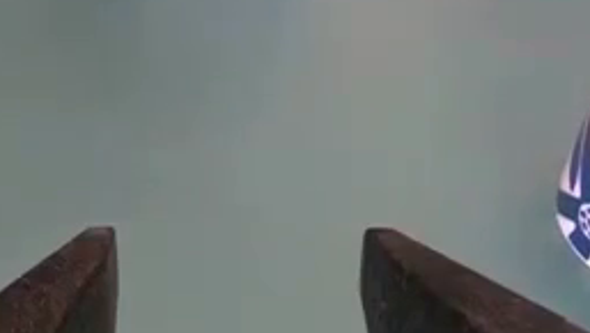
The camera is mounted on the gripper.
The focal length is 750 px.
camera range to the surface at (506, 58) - 36.6 cm.
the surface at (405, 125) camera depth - 32.7 cm.
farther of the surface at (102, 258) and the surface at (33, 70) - The surface at (33, 70).
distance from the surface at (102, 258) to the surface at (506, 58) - 30.6 cm.
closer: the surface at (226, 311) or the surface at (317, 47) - The surface at (226, 311).
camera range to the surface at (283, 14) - 35.8 cm.
